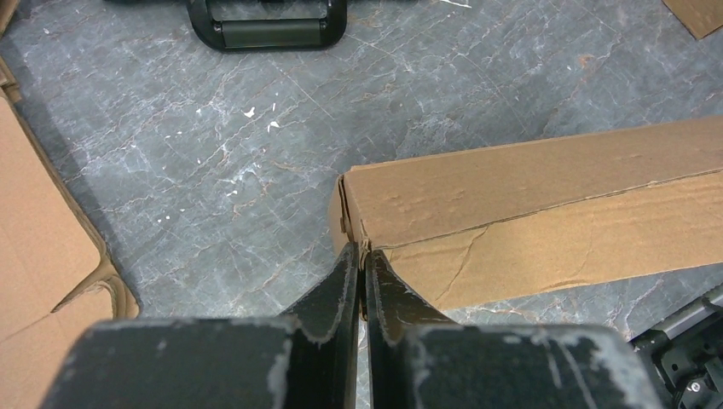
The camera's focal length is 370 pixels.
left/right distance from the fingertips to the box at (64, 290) Left: 23.3 cm
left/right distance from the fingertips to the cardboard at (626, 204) Right: 12.5 cm
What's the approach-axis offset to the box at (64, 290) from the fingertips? 5.1 cm
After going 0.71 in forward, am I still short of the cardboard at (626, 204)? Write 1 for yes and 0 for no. 1
